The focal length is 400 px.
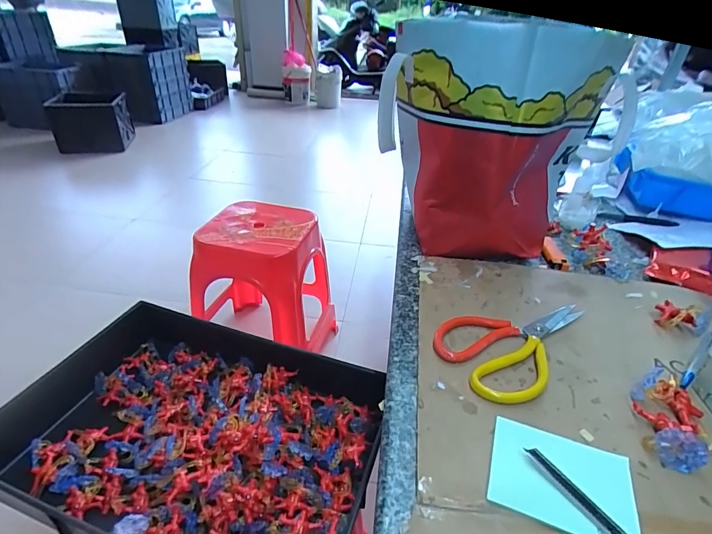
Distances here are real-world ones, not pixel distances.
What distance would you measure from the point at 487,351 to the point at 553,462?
0.127 metres

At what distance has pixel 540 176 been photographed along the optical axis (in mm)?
542

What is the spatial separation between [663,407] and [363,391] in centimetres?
38.1

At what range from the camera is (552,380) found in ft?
1.285

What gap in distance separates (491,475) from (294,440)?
324 millimetres

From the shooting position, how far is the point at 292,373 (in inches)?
25.45

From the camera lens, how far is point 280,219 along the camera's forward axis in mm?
1233

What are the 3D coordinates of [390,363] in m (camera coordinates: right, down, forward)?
(0.035, 0.097, 0.408)

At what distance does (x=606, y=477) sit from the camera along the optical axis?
0.305 meters

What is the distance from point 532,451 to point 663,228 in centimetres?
60.3

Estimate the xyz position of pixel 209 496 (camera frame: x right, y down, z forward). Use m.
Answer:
(-0.173, 0.270, 0.474)

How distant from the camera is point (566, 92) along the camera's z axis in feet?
1.603

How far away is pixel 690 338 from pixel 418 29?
48.8 centimetres

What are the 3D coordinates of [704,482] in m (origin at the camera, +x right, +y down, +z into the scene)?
(0.269, 0.167, 0.312)

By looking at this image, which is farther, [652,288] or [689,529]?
[652,288]

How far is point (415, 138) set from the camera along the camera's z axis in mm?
601

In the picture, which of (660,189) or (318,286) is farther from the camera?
(318,286)

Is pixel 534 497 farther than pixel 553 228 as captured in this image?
No

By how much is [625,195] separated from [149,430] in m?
0.913

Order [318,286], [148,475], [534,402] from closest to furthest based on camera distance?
[534,402]
[148,475]
[318,286]

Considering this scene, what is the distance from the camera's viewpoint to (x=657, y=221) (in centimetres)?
73.2

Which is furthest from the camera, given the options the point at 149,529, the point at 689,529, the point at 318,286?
the point at 318,286

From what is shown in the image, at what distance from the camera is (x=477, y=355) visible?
1.354 feet
